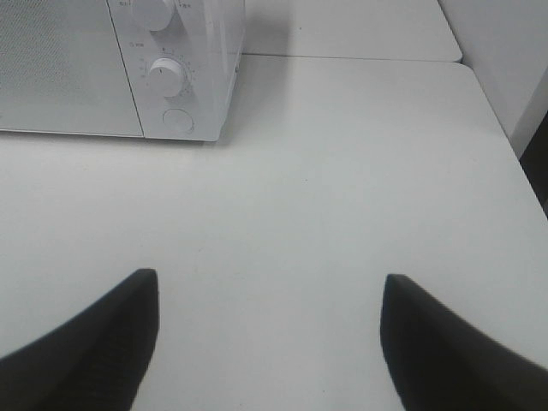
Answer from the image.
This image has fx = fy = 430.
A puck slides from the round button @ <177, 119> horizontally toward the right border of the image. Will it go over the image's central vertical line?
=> yes
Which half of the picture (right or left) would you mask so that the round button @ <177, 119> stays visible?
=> right
